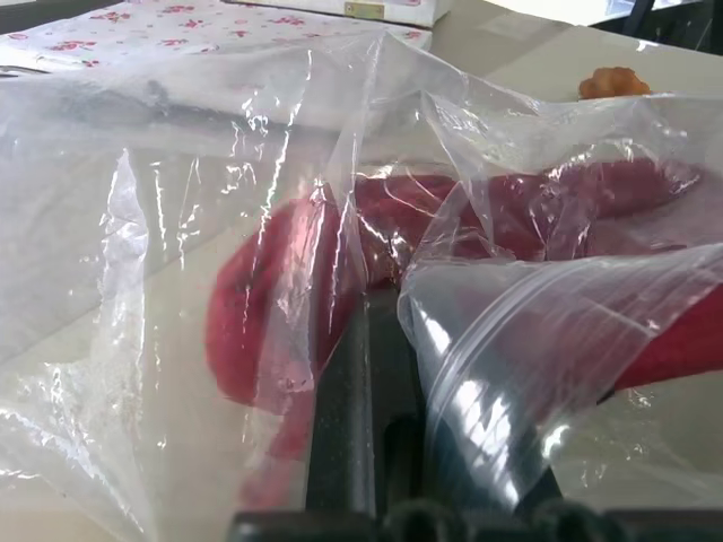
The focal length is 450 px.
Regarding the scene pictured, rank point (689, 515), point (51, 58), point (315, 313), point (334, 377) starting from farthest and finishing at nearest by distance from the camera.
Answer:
point (51, 58), point (315, 313), point (334, 377), point (689, 515)

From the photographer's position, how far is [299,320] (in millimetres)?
87

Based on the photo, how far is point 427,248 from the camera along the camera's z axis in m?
0.10

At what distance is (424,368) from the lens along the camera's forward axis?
0.212ft

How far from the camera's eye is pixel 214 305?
9.5 centimetres

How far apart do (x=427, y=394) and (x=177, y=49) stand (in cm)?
39.9

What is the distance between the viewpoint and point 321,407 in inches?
2.40

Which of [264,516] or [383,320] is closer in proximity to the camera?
[264,516]

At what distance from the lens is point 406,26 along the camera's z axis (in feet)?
1.42

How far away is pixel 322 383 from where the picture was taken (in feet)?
0.21

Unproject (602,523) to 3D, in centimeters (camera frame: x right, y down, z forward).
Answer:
(2.4, 2.5, 4.3)

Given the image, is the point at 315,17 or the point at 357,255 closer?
the point at 357,255

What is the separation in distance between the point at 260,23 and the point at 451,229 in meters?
0.41

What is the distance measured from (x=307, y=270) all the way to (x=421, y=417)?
0.138 ft

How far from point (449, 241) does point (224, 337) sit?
0.05 m

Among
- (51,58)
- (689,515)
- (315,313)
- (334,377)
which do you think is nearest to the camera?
(689,515)

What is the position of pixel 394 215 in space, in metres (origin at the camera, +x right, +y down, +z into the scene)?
(0.008, -0.013, 0.104)

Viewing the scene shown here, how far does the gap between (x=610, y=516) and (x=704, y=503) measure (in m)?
0.10

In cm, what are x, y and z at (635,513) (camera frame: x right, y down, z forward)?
(2.8, 2.4, 4.4)

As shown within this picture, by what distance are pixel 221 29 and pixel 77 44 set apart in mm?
120

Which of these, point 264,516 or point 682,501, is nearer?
point 264,516

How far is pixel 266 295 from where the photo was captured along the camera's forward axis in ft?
0.30

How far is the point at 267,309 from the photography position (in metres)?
0.09
